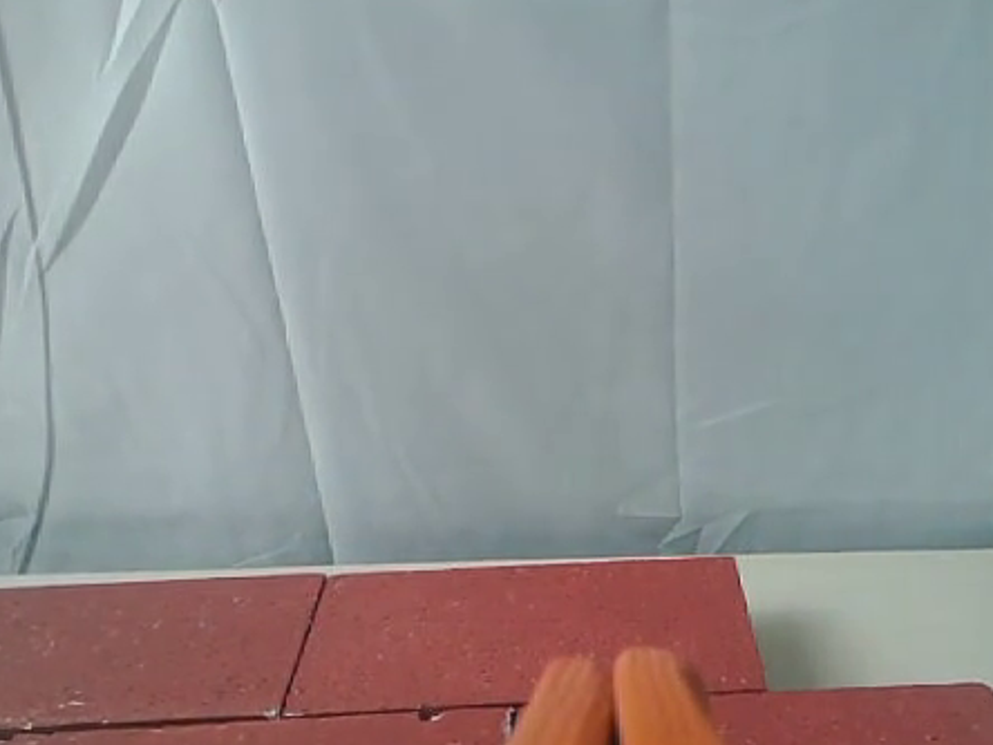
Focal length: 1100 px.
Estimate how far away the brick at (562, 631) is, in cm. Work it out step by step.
Actual span ≈ 23.4 cm
Endpoints: (306, 644), (749, 623)
Span in the image = √((749 - 306)² + (644 - 623)²) = 443 px
Distance from the camera = focal length × actual span / span in the image = 1100 × 23.4 / 443 = 58.1 cm
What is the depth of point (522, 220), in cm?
66.3
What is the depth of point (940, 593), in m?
0.700
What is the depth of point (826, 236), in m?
0.667
